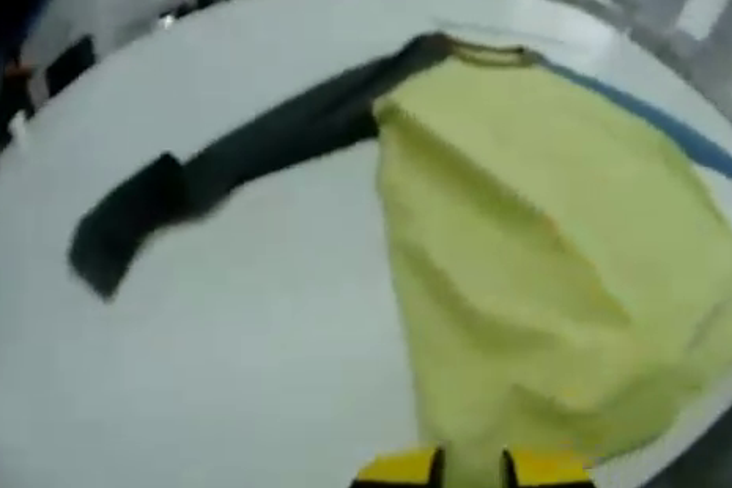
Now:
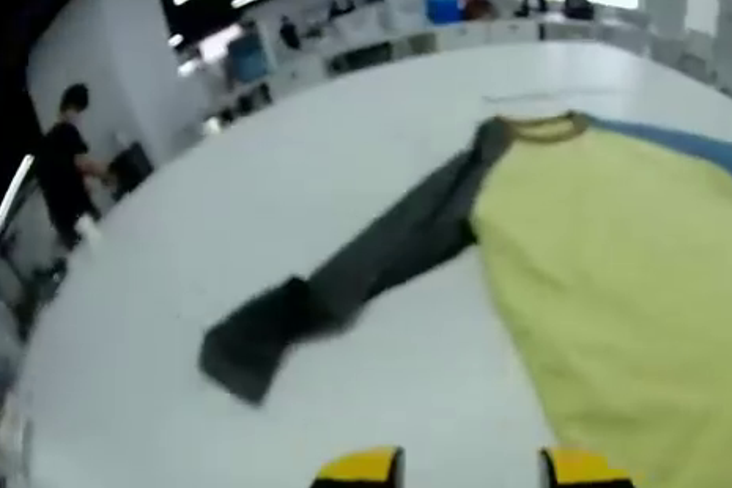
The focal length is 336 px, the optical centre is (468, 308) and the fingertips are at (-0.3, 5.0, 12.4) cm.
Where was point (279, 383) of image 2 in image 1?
[133, 275]
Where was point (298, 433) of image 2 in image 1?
[136, 332]
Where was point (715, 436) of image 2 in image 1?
[607, 396]
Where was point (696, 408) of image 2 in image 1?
[590, 357]
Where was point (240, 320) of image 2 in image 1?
[111, 204]
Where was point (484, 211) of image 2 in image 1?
[392, 108]
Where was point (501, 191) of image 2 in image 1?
[413, 94]
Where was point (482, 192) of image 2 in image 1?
[395, 92]
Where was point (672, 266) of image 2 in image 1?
[589, 206]
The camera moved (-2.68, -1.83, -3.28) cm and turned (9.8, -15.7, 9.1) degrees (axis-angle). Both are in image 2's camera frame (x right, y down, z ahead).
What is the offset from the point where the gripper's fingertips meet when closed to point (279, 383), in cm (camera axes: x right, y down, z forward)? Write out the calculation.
In image 1: (133, 275)
Lens distortion: too large to triangulate
Estimated depth ≈ 20.5 cm
Right of the camera ≈ -13.4 cm
Down from the camera ≈ 5.3 cm
From the fingertips = (right, down, depth) − fingertips = (-13.4, 5.3, 20.5) − (-0.3, 5.0, 12.4) = (-13.1, 0.3, 8.1) cm
Between the fingers? no
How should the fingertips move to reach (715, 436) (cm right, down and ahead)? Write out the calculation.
In image 1: (607, 396)
Lens distortion: too large to triangulate
Estimated depth ≈ 14.7 cm
Right of the camera ≈ 14.5 cm
Down from the camera ≈ 7.6 cm
From the fingertips = (right, down, depth) − fingertips = (14.5, 7.6, 14.7) − (-0.3, 5.0, 12.4) = (14.8, 2.6, 2.3) cm
Between the fingers? no
